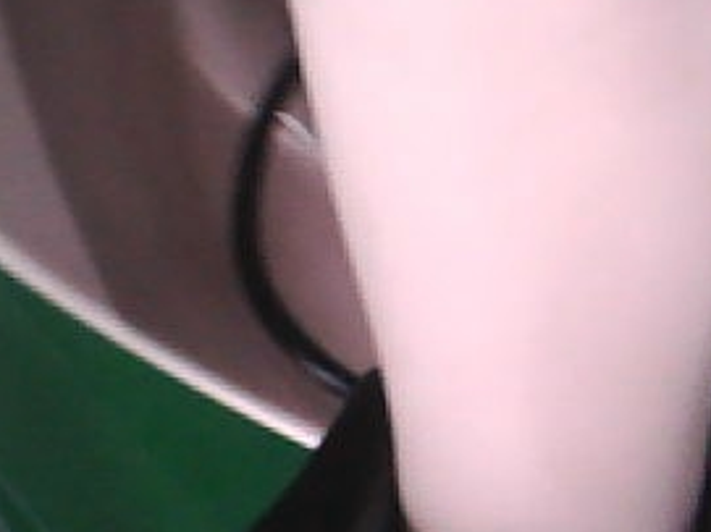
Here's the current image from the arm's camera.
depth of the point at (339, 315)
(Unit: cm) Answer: approx. 20.2 cm
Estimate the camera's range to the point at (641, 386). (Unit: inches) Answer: approx. 3.6 in
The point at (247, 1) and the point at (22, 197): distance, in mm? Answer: approx. 45 mm
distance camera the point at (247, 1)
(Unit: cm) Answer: approx. 19.9 cm
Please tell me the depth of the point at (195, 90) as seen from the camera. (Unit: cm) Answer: approx. 20.4 cm
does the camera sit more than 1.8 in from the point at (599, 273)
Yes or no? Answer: yes
